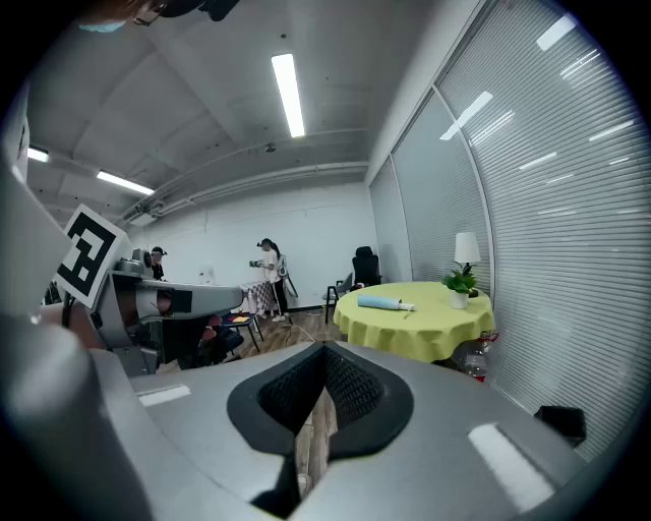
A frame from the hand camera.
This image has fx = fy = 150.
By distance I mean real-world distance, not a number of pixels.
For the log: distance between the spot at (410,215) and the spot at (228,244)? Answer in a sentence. A string stretched from the spot at (410,215) to the spot at (228,244) would measure 11.7 feet.
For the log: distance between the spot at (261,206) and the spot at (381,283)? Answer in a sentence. A string stretched from the spot at (261,206) to the spot at (381,283) would measure 9.9 feet.
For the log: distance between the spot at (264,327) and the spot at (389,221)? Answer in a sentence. A string stretched from the spot at (264,327) to the spot at (389,221) would measure 8.9 feet.
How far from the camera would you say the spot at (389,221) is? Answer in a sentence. Seen from the camera, the spot at (389,221) lies at a depth of 7.4 feet.
